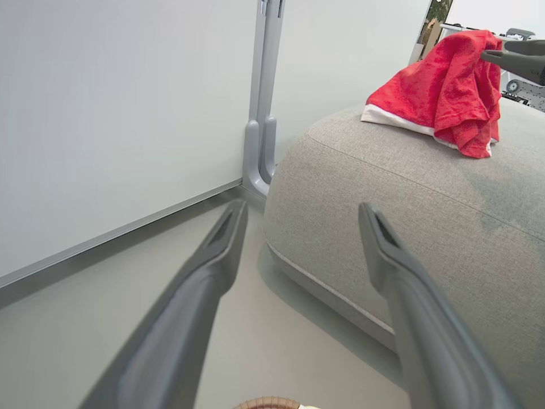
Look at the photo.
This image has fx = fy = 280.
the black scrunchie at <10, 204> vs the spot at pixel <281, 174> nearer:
no black scrunchie in this image
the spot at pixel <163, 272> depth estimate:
57 centimeters
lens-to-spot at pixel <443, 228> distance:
31 centimeters
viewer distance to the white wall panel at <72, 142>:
42 centimeters
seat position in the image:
<470, 228>
